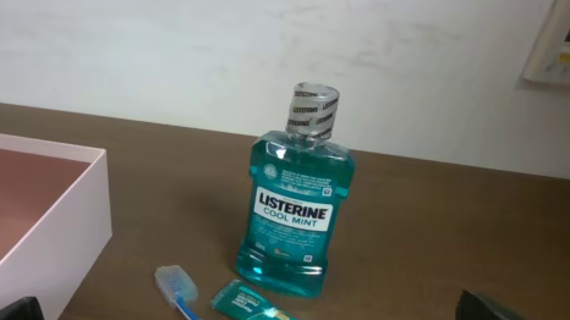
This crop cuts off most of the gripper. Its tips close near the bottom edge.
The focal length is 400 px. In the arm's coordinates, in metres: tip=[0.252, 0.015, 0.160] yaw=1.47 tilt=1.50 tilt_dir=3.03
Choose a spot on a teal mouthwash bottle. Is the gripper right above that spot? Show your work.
Teal mouthwash bottle: at (301, 164)
Going straight down, the gripper lands: below the picture
Gap right in the picture ~ 0.049 m
Gap up in the picture ~ 0.180 m
Picture right, in the arm's axes = (cos(yaw), sin(yaw)) = (cos(1.47), sin(1.47)) = (0.101, 0.995)
Picture up, in the arm's axes = (-sin(yaw), cos(yaw)) = (-0.995, 0.101)
Move = gap right * picture right + gap up * picture up = 0.049 * (0.101, 0.995) + 0.180 * (-0.995, 0.101) = (-0.174, 0.067) m
Goal = tip + move = (0.252, 0.015) + (-0.174, 0.067) = (0.078, 0.082) m
Length of the move = sqrt((-0.174)**2 + 0.067**2) = 0.186 m
Lined up (within 0.02 m)? 0.186 >= 0.02, so no
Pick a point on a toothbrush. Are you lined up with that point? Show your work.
Toothbrush: at (173, 280)
Going straight down, the gripper lands: below the picture
Gap right in the picture ~ -0.038 m
Gap up in the picture ~ 0.179 m
Picture right, in the arm's axes = (cos(yaw), sin(yaw)) = (cos(1.47), sin(1.47)) = (0.101, 0.995)
Picture up, in the arm's axes = (-sin(yaw), cos(yaw)) = (-0.995, 0.101)
Move = gap right * picture right + gap up * picture up = -0.038 * (0.101, 0.995) + 0.179 * (-0.995, 0.101) = (-0.182, -0.020) m
Goal = tip + move = (0.252, 0.015) + (-0.182, -0.020) = (0.070, -0.005) m
Length of the move = sqrt((-0.182)**2 + (-0.020)**2) = 0.183 m
Lined up (within 0.02 m)? 0.183 >= 0.02, so no
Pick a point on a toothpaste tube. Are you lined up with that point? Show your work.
Toothpaste tube: at (237, 302)
Going straight down, the gripper lands: below the picture
Gap right in the picture ~ 0.016 m
Gap up in the picture ~ 0.159 m
Picture right, in the arm's axes = (cos(yaw), sin(yaw)) = (cos(1.47), sin(1.47)) = (0.101, 0.995)
Picture up, in the arm's axes = (-sin(yaw), cos(yaw)) = (-0.995, 0.101)
Move = gap right * picture right + gap up * picture up = 0.016 * (0.101, 0.995) + 0.159 * (-0.995, 0.101) = (-0.157, 0.032) m
Goal = tip + move = (0.252, 0.015) + (-0.157, 0.032) = (0.095, 0.047) m
Length of the move = sqrt((-0.157)**2 + 0.032**2) = 0.160 m
Lined up (within 0.02 m)? 0.160 >= 0.02, so no
